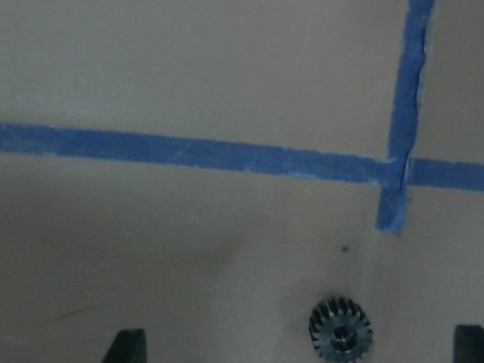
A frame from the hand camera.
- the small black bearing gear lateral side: right
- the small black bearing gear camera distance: 18.0 cm
